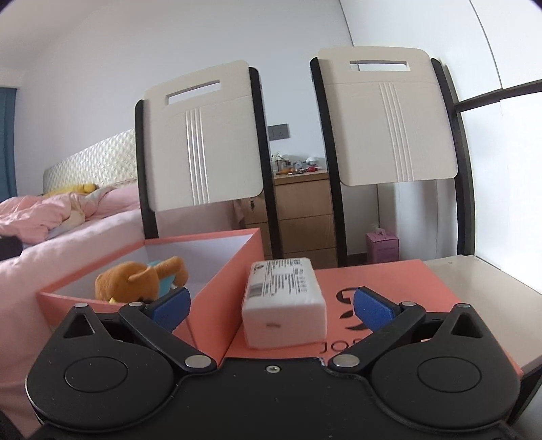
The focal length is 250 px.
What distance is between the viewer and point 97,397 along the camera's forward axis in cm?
3.6

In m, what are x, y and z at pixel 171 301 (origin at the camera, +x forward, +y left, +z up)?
(0.104, 0.047, -0.033)

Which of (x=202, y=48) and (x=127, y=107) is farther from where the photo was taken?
(x=127, y=107)

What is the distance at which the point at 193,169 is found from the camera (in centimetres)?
53.9

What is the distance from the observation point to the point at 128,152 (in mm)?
1315

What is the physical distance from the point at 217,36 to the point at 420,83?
132.1cm

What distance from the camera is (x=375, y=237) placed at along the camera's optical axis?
1139 mm

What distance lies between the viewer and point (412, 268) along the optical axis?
391 mm

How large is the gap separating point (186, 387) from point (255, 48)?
157.9 centimetres

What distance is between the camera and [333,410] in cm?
4.1

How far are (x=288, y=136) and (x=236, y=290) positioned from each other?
1156mm

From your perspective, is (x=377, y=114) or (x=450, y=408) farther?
(x=377, y=114)

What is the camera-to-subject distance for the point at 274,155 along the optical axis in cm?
133.4

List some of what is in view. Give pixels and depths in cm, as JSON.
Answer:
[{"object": "white tissue pack", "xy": [283, 298], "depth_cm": 24.8}, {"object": "plush toy", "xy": [135, 281], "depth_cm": 29.0}, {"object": "open orange box", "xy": [234, 270], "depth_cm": 32.2}, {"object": "orange box lid", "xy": [400, 290], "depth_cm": 32.8}]

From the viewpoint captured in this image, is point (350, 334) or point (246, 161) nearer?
point (350, 334)

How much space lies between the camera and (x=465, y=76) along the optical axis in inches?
14.37

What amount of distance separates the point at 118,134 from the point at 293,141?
1117 mm

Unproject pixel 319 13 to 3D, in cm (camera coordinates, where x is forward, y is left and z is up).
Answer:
(109.4, -26.6, 129.0)
